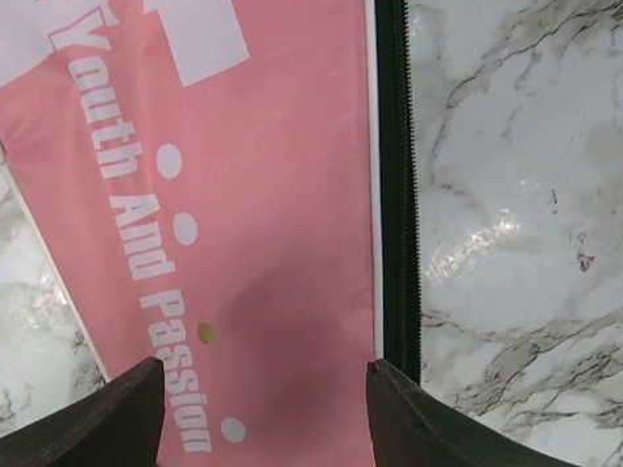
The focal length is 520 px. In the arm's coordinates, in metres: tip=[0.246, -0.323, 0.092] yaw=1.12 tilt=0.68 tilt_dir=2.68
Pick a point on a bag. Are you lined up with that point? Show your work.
Bag: pixel (186, 133)
Going straight down, the gripper lands at: (269, 334)
Error right in the image ≈ -0.028 m
Error up in the image ≈ 0.071 m
Image right, in the arm's axes = (cos(yaw), sin(yaw)) = (cos(1.12), sin(1.12)) = (0.436, 0.900)
Image up, in the arm's axes = (-sin(yaw), cos(yaw)) = (-0.900, 0.436)
Move = error right * image right + error up * image up = -0.028 * (0.436, 0.900) + 0.071 * (-0.900, 0.436) = (-0.076, 0.006) m
New position = tip + move = (0.246, -0.323) + (-0.076, 0.006) = (0.170, -0.317) m
Length of the move = sqrt((-0.076)^2 + 0.006^2) = 0.076 m
Lined up (within 0.02 m)? 0.076 >= 0.02, so no
